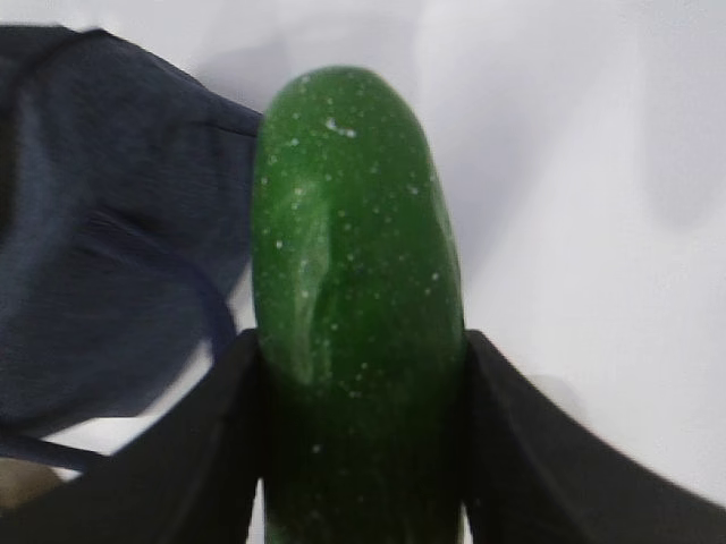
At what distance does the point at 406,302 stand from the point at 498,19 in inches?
11.94

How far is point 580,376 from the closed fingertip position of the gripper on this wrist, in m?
0.234

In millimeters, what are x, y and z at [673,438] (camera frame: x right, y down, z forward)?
(163, 99, 297)

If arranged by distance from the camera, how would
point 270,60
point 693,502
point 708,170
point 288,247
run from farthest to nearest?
point 270,60 > point 708,170 > point 288,247 > point 693,502

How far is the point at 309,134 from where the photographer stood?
9.9 cm

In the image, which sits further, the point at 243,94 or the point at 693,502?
the point at 243,94

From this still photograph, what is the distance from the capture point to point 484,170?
0.343m

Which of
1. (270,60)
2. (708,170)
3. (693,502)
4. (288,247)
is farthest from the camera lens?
(270,60)

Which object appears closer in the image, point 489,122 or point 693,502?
point 693,502

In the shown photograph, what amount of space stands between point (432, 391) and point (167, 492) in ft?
0.149

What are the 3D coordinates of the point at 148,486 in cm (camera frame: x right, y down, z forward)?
(-2.5, 2.8, 6.6)

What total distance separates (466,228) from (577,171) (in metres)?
0.071

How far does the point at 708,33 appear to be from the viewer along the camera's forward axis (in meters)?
0.304

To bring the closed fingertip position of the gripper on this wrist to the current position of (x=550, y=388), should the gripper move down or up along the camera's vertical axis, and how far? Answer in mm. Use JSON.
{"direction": "down", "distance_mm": 54}

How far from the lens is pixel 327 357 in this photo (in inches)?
3.59

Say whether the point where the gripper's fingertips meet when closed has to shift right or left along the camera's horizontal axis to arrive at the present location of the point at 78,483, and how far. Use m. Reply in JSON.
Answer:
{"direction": "left", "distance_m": 0.033}

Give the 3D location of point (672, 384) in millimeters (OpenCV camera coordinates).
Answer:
(163, 71, 298)

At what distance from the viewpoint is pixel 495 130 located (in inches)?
13.48

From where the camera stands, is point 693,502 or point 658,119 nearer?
point 693,502

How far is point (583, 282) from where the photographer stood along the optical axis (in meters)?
0.317

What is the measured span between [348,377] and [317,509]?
0.076 ft

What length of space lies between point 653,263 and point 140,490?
30.3 centimetres

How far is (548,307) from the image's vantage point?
1.060 feet

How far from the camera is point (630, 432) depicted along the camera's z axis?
30.5 centimetres

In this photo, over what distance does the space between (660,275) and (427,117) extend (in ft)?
0.543

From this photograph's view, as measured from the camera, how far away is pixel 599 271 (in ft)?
1.033

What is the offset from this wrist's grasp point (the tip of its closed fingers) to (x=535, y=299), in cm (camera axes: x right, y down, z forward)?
(10.1, 0.3, 20.5)
